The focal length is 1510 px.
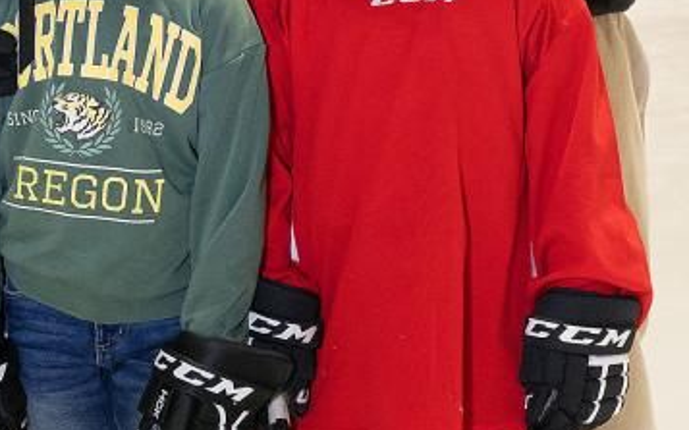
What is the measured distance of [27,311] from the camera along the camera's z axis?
1.50 metres

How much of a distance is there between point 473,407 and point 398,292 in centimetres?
15

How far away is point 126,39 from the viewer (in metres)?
1.42

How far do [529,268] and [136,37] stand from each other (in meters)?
0.47

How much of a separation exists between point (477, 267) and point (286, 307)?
7.8 inches

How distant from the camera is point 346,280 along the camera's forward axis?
5.00 feet

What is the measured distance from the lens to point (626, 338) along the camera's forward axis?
1.47 m

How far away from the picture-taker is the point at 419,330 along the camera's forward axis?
4.96ft

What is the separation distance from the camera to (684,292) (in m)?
3.16

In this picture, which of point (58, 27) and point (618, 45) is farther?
point (618, 45)

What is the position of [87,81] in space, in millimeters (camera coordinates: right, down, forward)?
(-244, -127, 1421)

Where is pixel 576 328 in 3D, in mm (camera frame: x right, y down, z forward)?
(218, 107, 1458)

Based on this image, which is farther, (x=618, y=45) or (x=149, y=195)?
(x=618, y=45)

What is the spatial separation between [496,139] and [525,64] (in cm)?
8

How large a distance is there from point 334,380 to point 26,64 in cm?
45

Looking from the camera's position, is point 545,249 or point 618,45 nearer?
point 545,249

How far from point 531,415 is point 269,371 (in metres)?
0.27

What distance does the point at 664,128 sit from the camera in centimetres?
465

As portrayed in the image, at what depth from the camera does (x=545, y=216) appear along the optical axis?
4.94 ft

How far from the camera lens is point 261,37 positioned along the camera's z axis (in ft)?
4.76

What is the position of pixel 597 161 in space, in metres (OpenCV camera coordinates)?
(0.25, -0.05, 1.50)
